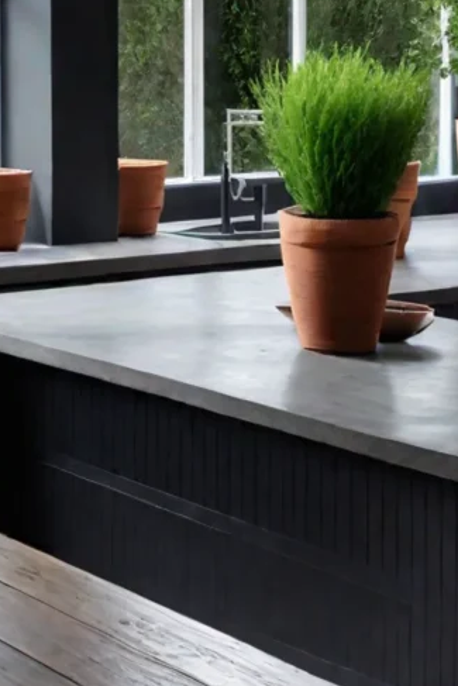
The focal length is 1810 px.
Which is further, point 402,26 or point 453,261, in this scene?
point 402,26

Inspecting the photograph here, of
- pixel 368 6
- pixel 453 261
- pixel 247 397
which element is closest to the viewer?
pixel 247 397

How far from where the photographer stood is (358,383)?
9.67 ft

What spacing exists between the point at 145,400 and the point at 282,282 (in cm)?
71

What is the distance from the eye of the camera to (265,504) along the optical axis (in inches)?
128

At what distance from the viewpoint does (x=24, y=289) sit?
15.5ft

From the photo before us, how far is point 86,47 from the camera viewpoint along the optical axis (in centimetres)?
509

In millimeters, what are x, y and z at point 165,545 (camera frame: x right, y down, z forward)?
(-124, 393, 3553)

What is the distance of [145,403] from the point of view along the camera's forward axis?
11.6 feet

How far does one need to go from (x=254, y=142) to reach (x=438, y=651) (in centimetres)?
307

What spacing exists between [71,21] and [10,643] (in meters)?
3.04

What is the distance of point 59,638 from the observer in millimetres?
2336

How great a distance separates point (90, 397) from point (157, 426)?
25 centimetres

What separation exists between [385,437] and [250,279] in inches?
66.1

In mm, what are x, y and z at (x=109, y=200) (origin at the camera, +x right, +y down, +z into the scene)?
(-344, -409, 5184)

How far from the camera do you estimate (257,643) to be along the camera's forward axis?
11.0ft

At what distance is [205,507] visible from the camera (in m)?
3.43

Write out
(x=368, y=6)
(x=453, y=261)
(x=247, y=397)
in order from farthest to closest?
(x=368, y=6)
(x=453, y=261)
(x=247, y=397)

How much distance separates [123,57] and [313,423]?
3009 mm

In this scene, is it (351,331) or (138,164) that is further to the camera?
(138,164)

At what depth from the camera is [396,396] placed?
285 cm

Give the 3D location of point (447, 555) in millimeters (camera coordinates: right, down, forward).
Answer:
(339, 329, 2869)

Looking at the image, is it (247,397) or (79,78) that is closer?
(247,397)
